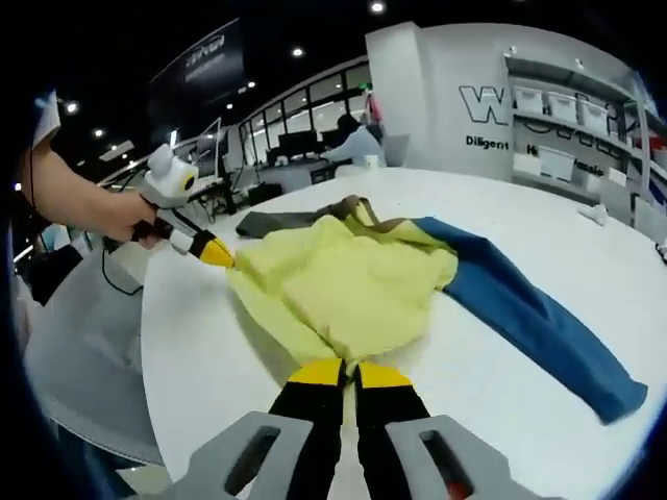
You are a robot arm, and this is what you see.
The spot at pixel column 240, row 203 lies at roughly 394.5cm from the camera.
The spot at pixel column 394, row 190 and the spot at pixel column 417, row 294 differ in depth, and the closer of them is the spot at pixel column 417, row 294.
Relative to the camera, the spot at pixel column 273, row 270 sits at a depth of 24.1cm.
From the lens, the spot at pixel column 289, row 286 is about 23.0cm away.
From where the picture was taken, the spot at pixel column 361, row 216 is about 35.5cm away.
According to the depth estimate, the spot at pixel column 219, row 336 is 21.1cm from the camera.
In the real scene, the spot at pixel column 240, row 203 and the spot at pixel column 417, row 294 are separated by 447.6cm, point to point.
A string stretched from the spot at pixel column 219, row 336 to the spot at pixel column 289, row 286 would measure 10.4cm.
